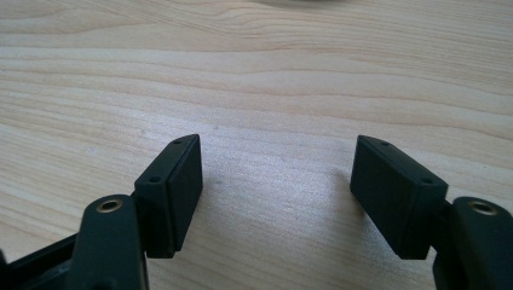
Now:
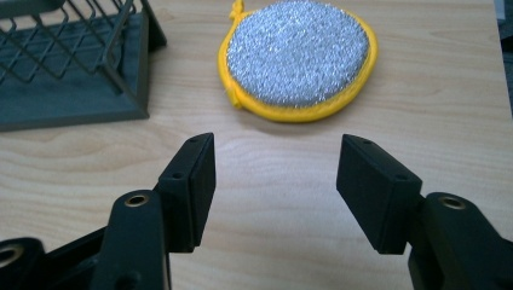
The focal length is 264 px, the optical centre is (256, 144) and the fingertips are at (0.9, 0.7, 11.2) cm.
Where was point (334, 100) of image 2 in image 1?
out of view
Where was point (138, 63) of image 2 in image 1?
out of view
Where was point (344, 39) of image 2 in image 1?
out of view
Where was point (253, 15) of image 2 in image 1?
out of view
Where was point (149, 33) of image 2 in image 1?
out of view
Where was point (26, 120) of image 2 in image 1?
out of view
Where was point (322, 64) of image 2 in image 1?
out of view
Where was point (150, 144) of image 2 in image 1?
[126, 10]
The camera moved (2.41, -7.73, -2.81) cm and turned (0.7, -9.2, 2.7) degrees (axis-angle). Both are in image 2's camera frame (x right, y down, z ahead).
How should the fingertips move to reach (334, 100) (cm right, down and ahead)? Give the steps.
Match in image 1: out of view, so can't triangulate
Depth by eye ≈ 17.0 cm
Right of the camera = (x - centre x) × depth / focal length = (334 - 256) × 17.0 / 264 = 5.0 cm
Down from the camera = (y - centre y) × depth / focal length = (100 - 144) × 17.0 / 264 = -2.8 cm
From the fingertips = (right, down, depth) - fingertips = (5.0, -2.8, 17.0) - (0.9, 0.7, 11.2) = (4.1, -3.5, 5.8) cm
Between the fingers? no
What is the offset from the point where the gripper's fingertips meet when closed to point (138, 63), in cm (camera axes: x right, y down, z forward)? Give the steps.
Match in image 1: out of view, so can't triangulate
Depth by eye ≈ 20.9 cm
Right of the camera = (x - centre x) × depth / focal length = (138 - 256) × 20.9 / 264 = -9.3 cm
Down from the camera = (y - centre y) × depth / focal length = (63 - 144) × 20.9 / 264 = -6.4 cm
From the fingertips = (right, down, depth) - fingertips = (-9.3, -6.4, 20.9) - (0.9, 0.7, 11.2) = (-10.2, -7.1, 9.7) cm
Between the fingers? no
